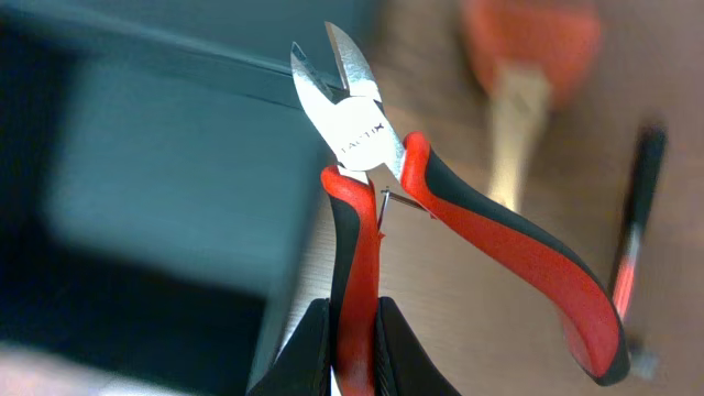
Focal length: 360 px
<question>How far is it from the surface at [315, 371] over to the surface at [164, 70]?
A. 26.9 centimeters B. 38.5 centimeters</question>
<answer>A</answer>
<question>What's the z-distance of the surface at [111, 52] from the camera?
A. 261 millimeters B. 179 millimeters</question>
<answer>A</answer>
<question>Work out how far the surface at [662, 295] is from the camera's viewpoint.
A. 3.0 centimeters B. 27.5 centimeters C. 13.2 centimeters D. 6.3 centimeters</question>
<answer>B</answer>
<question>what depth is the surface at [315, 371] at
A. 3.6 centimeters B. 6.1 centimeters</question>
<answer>B</answer>
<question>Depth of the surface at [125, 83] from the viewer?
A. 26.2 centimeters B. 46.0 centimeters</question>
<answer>A</answer>
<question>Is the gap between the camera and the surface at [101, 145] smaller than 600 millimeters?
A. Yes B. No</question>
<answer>A</answer>
